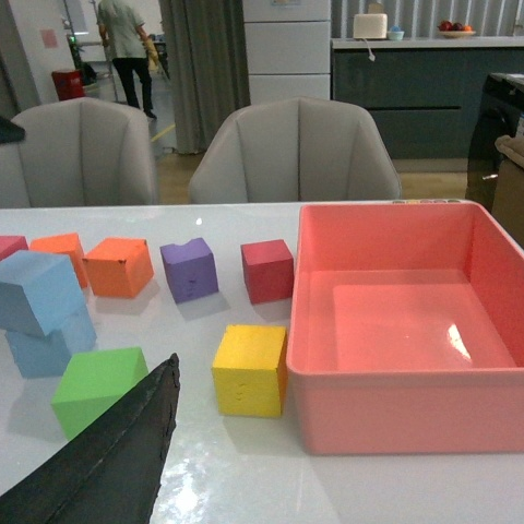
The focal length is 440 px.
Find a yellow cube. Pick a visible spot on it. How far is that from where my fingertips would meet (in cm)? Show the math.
Where the fingertips would meet: pixel (340, 364), depth ~ 10.0 cm
Yellow cube: pixel (248, 368), depth ~ 38.0 cm
Ahead = object depth - fingertip depth = 38.0 - 10.0 = 28.0 cm
Right of the fingertips ~ -5.8 cm
Down from the fingertips ~ 6.6 cm
Total distance = sqrt(ahead**2 + right**2 + down**2) = sqrt(28.0**2 + (-5.8)**2 + 6.6**2) = 29.3 cm
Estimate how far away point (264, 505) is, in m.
0.341
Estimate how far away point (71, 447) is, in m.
0.072
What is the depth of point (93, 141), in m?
1.094
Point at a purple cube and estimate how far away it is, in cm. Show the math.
Position in the image: (190, 266)
Opposite edges: (184, 244), (196, 298)
Size in the image = sqrt((196 - 184)**2 + (298 - 244)**2) = 55 px
True size ~ 7.5 cm
Distance = focal length * true size / size in the image = 440 * 7.5 / 55 = 60.0 cm
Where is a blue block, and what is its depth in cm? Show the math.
Position in the image: (30, 292)
Opposite edges: (13, 254), (52, 330)
Size in the image = sqrt((52 - 13)**2 + (330 - 254)**2) = 85 px
True size ~ 8.3 cm
Distance = focal length * true size / size in the image = 440 * 8.3 / 85 = 43.0 cm
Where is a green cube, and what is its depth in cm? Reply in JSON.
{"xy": [98, 377], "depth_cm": 37.7}
